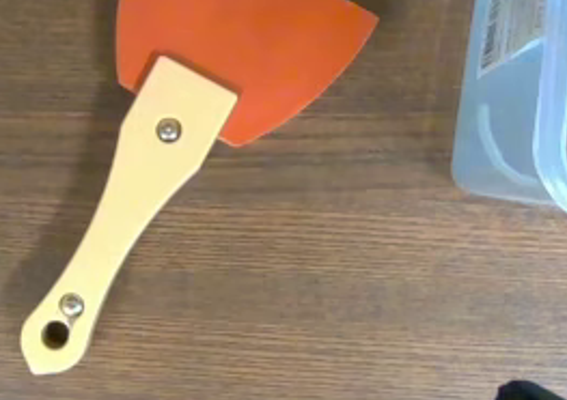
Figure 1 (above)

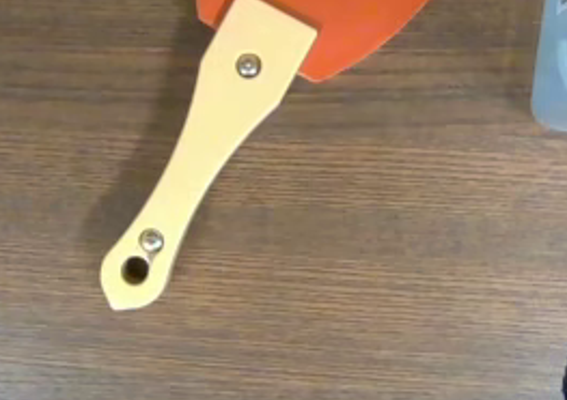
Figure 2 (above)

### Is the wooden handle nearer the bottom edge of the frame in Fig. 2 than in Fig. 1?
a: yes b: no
b

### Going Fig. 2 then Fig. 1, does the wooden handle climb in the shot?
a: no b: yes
a

